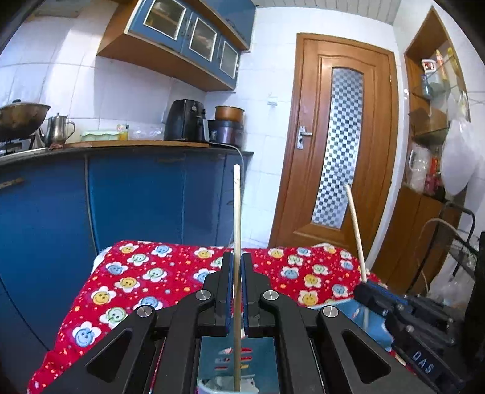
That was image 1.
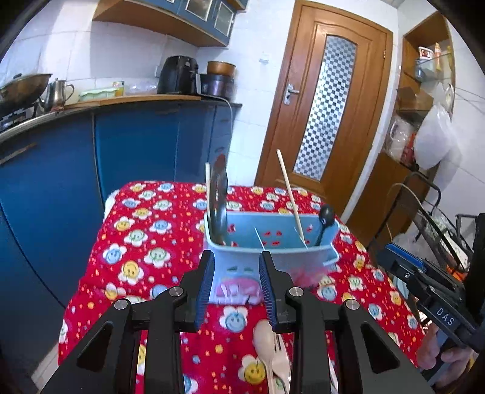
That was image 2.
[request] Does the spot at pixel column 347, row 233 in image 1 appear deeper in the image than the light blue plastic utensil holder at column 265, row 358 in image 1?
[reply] Yep.
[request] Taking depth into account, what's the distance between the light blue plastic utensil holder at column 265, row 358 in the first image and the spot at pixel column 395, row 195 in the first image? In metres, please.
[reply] 1.47 m.
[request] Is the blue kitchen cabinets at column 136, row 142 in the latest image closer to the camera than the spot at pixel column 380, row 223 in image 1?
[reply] Yep.
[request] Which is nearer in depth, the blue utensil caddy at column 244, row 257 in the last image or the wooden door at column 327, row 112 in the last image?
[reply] The blue utensil caddy.
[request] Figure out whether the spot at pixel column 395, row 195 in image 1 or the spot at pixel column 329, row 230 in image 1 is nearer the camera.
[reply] The spot at pixel column 395, row 195 in image 1.
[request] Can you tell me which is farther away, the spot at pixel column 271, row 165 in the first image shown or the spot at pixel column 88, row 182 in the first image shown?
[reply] The spot at pixel column 271, row 165 in the first image shown.
